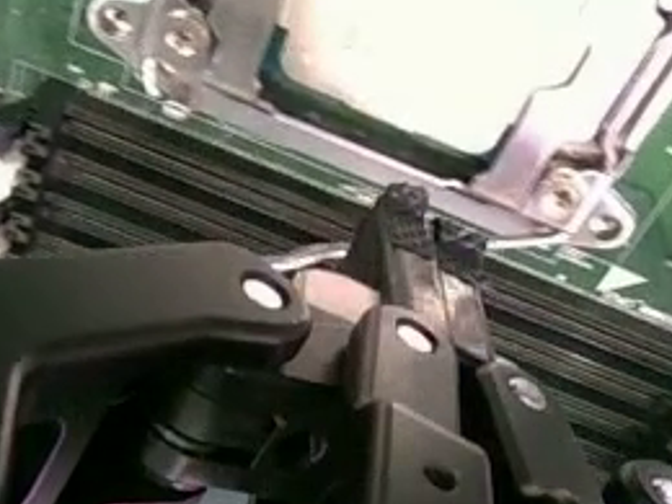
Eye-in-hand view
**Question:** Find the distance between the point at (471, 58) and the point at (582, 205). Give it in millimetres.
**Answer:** 35

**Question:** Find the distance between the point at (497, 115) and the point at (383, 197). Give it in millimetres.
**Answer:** 26

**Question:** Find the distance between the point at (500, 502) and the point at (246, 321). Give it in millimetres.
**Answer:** 32

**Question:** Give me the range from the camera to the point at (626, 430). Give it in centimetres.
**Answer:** 21.3

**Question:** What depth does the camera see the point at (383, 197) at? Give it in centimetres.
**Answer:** 16.0

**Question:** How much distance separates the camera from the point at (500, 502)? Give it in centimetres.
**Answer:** 10.4

